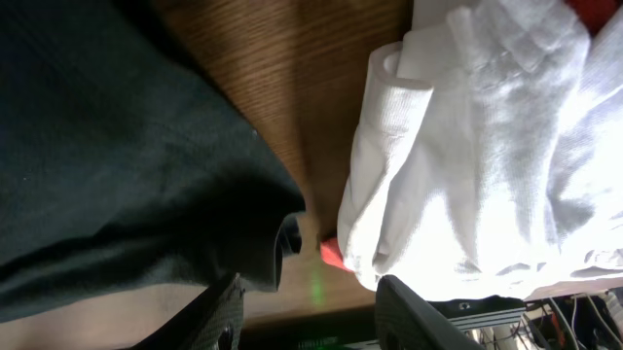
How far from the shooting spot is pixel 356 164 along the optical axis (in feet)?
0.38

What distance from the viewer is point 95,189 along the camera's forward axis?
0.14 meters

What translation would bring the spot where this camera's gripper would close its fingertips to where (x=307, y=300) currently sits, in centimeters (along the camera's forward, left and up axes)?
(19.8, 0.1, -8.3)

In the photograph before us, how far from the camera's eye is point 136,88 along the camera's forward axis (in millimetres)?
104

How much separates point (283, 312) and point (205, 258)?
7.55 inches

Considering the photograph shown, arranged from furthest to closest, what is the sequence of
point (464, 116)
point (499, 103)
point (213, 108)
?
point (213, 108), point (464, 116), point (499, 103)

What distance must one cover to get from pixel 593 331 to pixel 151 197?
6.088ft

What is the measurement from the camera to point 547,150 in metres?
0.07

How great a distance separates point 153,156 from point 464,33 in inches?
4.50

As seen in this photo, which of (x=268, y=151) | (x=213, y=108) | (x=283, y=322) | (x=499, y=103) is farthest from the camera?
(x=283, y=322)

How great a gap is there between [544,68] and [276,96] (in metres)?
0.08

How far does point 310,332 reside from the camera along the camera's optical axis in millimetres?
338

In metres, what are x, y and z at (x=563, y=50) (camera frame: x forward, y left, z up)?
(0.063, -0.052, 0.025)

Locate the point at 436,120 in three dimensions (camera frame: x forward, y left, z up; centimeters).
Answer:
(10.1, -4.1, 1.7)

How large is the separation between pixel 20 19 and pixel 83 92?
0.076ft

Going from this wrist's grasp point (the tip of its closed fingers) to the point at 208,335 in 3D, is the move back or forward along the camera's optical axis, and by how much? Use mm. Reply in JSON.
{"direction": "back", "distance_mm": 29}

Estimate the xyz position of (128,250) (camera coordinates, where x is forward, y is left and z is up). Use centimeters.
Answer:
(17.4, 10.0, -4.2)

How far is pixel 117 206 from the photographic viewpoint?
150mm

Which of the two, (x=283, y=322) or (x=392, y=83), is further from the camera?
(x=283, y=322)

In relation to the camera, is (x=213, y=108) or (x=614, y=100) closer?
(x=614, y=100)

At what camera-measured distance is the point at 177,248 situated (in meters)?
0.16

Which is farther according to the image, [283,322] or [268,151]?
[283,322]

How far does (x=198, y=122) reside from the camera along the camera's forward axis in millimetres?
117

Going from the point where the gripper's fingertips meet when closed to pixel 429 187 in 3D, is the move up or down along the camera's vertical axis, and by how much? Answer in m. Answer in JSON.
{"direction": "up", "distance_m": 0.030}

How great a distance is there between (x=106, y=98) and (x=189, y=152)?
0.03 m

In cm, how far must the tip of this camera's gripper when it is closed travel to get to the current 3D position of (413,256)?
5.8

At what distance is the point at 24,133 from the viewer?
11.1 centimetres
